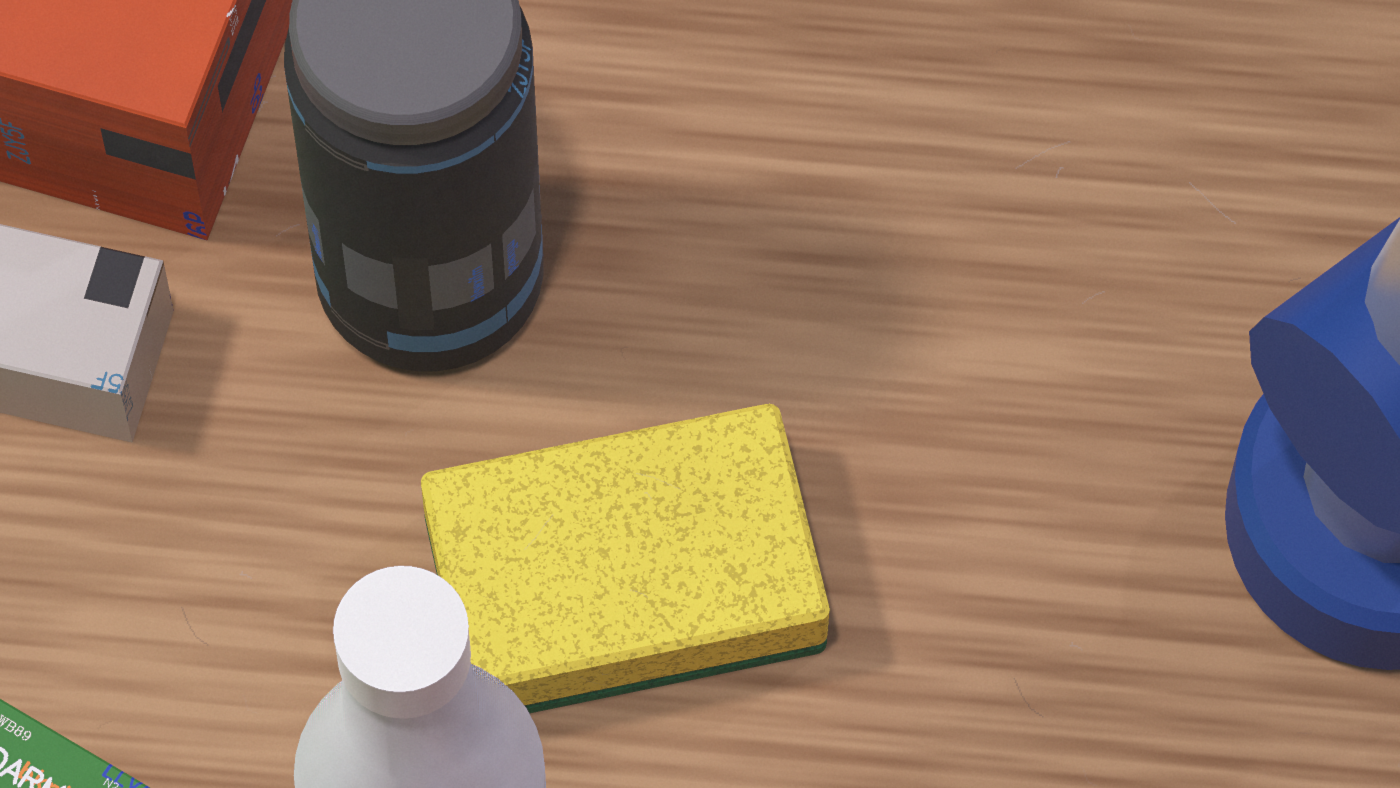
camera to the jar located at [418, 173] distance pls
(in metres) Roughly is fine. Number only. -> 1.3
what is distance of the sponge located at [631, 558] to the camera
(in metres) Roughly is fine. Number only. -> 1.4
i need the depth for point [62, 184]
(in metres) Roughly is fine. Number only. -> 1.4
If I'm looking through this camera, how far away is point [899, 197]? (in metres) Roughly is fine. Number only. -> 1.4
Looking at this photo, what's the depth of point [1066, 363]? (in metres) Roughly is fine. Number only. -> 1.4
